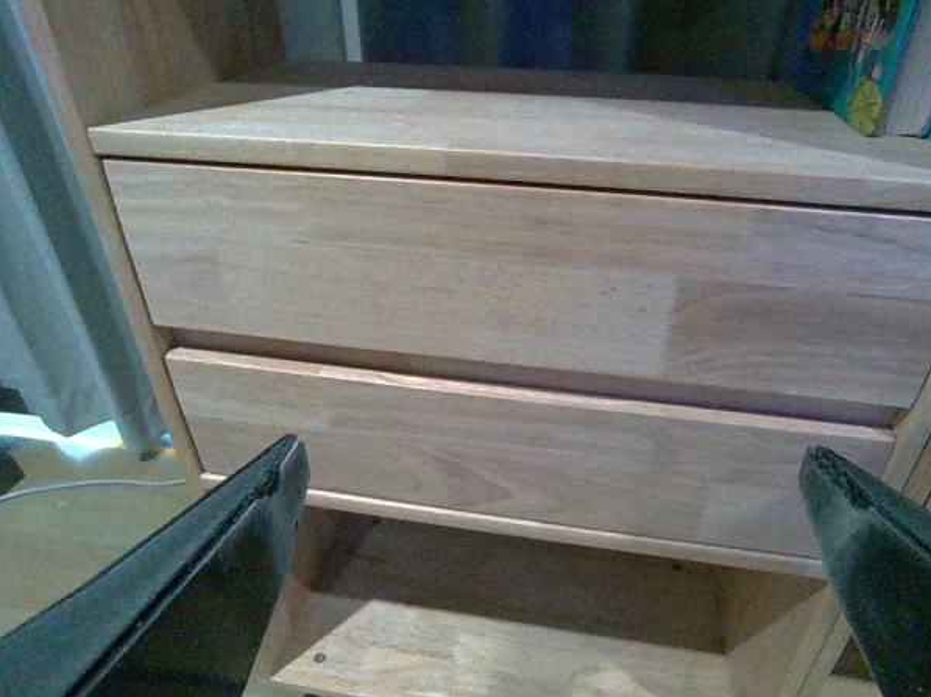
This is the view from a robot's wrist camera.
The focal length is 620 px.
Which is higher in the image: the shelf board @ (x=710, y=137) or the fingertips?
the shelf board @ (x=710, y=137)
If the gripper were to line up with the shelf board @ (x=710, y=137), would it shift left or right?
right
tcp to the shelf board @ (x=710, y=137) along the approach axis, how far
13.0 in
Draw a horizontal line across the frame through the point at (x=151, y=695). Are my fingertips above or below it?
above
